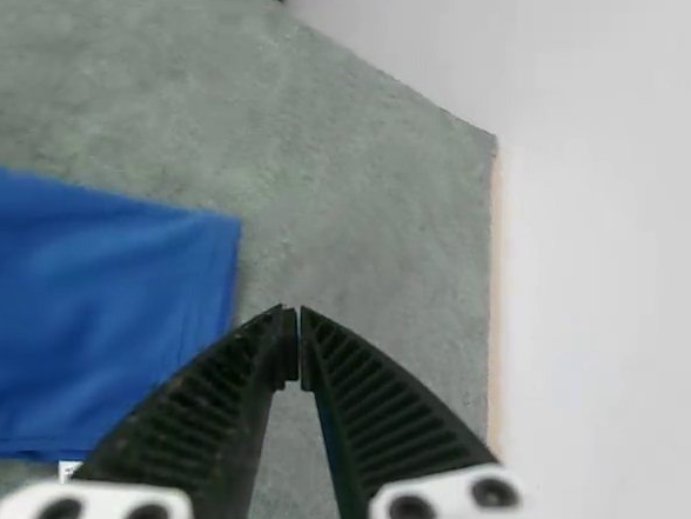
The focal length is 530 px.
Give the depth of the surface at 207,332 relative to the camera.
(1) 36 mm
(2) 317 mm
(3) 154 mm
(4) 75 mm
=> (2)
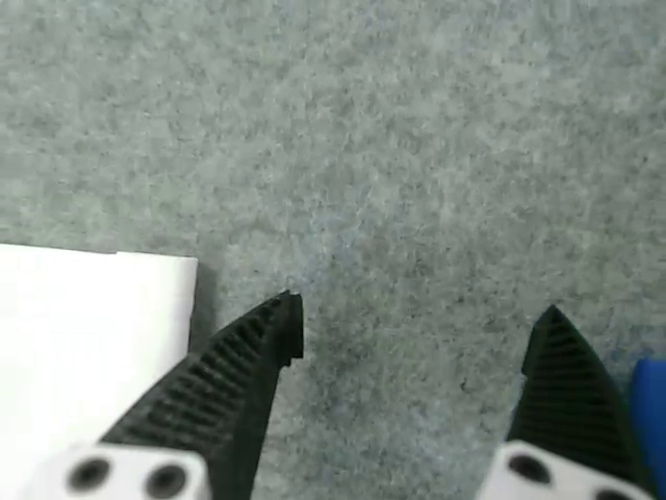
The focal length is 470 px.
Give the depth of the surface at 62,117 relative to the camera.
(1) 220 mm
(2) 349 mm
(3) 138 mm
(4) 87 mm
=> (3)
